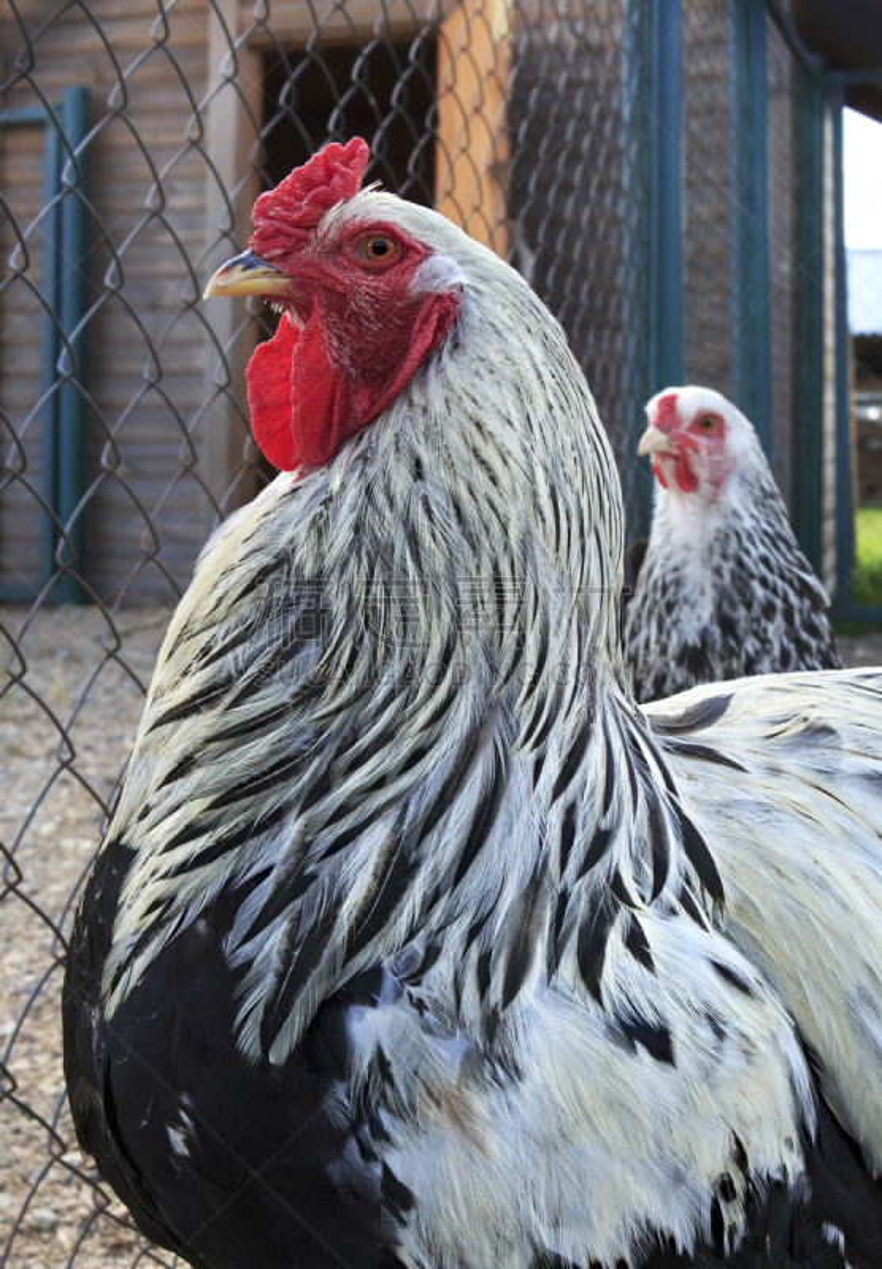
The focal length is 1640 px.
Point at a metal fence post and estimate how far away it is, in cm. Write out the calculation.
Position in the image: (843, 359)
Endpoints: (838, 88), (847, 601)
Apparent size = sqrt((847 - 838)^2 + (601 - 88)^2) = 513 px
True size: about 150.0 cm
Depth = focal length * true size / apparent size = 1640 * 150.0 / 513 = 479.5 cm
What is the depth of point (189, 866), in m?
1.302
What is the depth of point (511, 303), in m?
1.334
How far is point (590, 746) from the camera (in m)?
1.342
